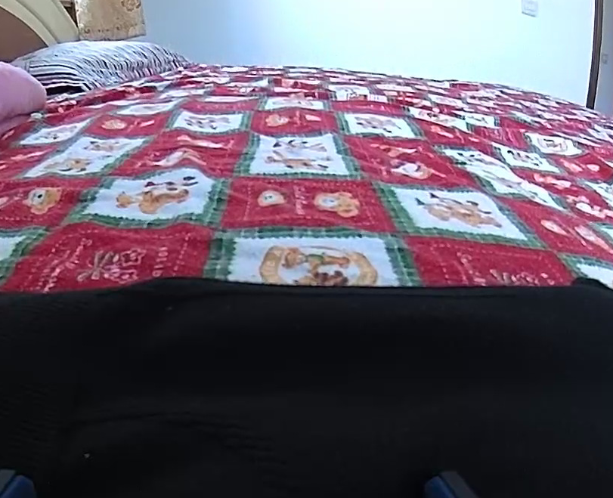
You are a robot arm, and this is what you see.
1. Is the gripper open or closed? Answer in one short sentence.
The gripper is open.
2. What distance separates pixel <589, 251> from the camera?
27.1cm
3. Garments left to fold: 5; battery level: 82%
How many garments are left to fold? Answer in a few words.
5 garments
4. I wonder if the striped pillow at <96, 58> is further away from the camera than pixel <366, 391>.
yep
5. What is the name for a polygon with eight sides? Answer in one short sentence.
A polygon with eight sides is called an octagon.
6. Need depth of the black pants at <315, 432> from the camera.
10.9cm
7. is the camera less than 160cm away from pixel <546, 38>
nope
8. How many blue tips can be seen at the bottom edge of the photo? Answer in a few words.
Two blue tips
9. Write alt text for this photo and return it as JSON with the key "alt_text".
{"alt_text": "Black fabric lying on a bed covered with a red, white and green checked blanket with teddy bear pictures"}
